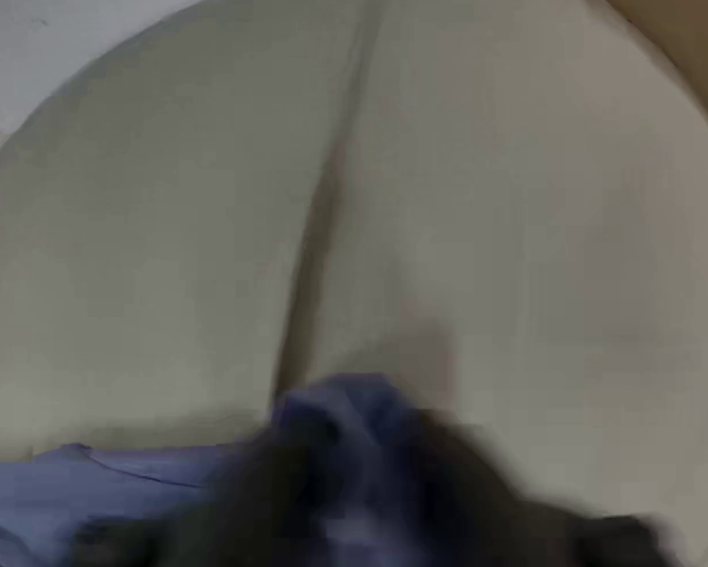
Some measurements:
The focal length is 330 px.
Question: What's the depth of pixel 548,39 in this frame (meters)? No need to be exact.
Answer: 0.19 meters

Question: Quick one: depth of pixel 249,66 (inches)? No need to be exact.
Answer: 9 inches

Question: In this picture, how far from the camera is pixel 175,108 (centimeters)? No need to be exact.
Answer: 24 centimeters

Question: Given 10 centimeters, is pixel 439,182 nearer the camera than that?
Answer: No

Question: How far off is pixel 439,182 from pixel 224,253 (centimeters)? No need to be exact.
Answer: 12 centimeters

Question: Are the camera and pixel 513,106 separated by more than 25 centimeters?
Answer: No

